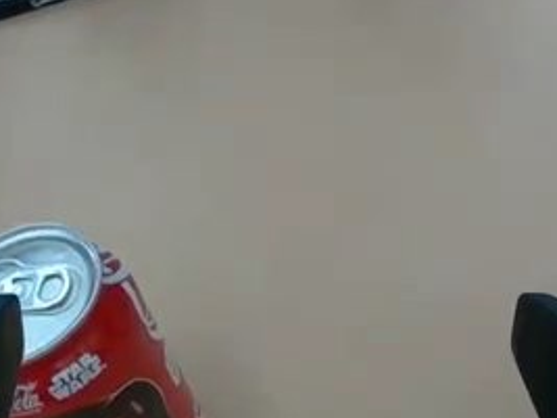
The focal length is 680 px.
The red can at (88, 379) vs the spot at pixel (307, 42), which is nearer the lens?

the red can at (88, 379)

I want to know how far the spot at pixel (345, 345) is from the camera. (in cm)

roughly 32.6 centimeters

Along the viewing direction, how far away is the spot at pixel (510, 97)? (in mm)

roughly 432 millimeters

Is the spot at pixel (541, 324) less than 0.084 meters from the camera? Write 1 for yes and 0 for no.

0

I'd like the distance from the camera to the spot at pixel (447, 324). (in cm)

roughly 32.7 centimeters

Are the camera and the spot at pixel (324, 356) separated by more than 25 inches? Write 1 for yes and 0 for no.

0

